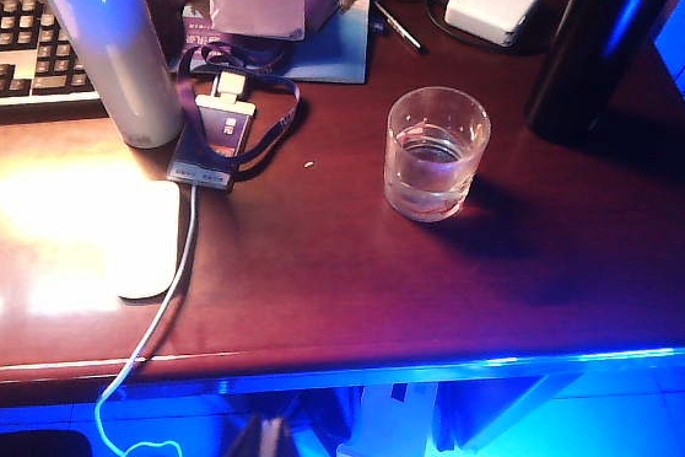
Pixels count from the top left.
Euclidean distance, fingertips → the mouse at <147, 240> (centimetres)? About 41.3 centimetres.
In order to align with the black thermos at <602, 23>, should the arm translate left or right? right
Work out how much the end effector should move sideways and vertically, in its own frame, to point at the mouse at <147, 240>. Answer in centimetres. Move 14.6 centimetres left and 18.2 centimetres down.
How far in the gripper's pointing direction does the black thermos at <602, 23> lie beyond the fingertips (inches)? 14.6 inches along the approach axis.
